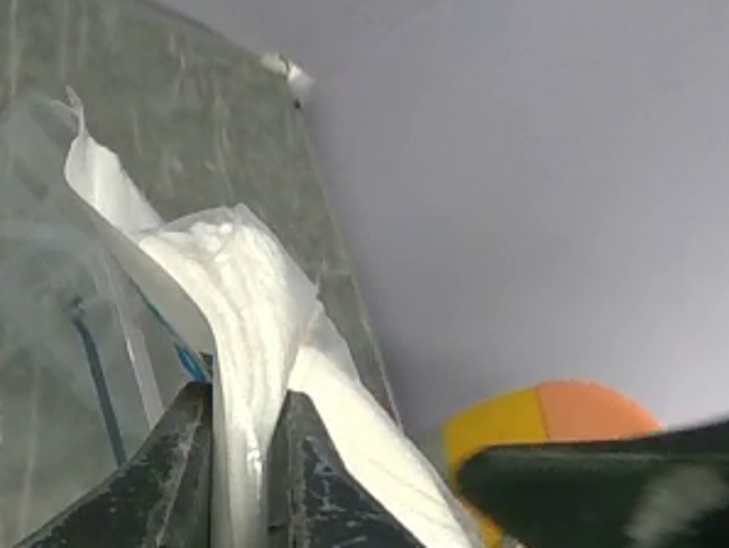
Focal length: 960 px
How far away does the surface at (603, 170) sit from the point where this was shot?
84.7 cm
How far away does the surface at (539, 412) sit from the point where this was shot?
68.8 cm
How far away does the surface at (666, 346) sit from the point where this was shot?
80.6 cm
